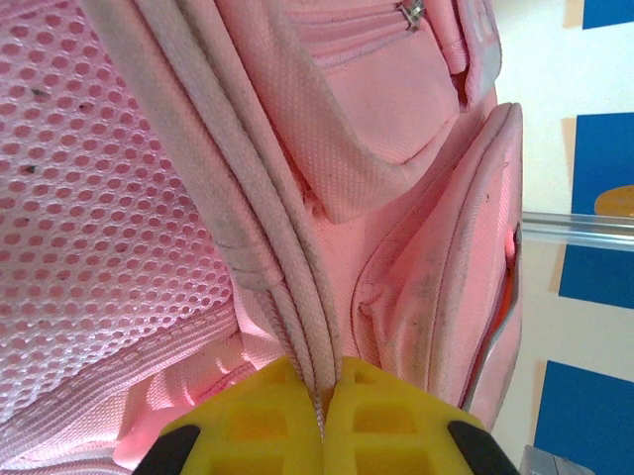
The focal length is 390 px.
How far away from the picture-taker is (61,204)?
86 mm

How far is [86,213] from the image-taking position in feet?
0.298

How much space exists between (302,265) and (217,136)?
1.08 inches

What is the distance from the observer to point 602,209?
2.075 feet

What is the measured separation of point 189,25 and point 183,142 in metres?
0.018

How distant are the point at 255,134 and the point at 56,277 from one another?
0.203 ft

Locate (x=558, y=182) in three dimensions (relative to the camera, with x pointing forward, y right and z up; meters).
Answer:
(0.611, 0.381, 0.086)

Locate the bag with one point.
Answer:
(406, 188)

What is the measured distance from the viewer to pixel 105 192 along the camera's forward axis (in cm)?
9.1

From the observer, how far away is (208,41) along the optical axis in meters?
0.062

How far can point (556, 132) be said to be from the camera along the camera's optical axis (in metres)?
0.516

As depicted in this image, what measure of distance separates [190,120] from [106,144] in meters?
0.034

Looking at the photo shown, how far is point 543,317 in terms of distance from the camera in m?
0.650

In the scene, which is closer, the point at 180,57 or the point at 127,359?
the point at 180,57

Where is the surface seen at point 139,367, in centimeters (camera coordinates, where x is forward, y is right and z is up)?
(10.5, -4.8, -3.5)

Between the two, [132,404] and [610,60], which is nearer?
[132,404]

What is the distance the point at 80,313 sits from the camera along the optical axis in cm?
9.5

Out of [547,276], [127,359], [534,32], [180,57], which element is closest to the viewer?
[180,57]
